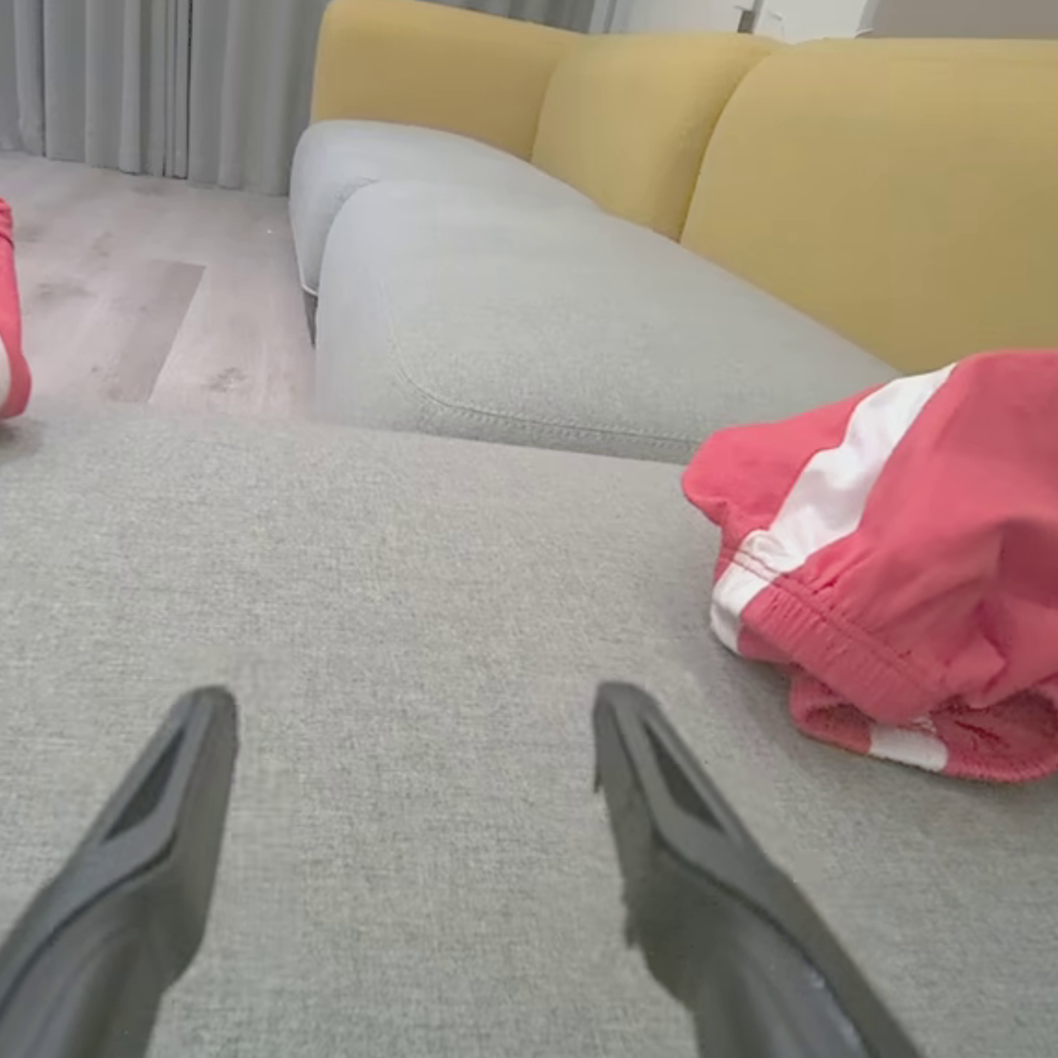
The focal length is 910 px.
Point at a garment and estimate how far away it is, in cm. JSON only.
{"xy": [964, 594], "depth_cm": 23.3}
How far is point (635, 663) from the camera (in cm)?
27.6
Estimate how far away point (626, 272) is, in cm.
96.3
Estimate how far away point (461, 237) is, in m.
1.01
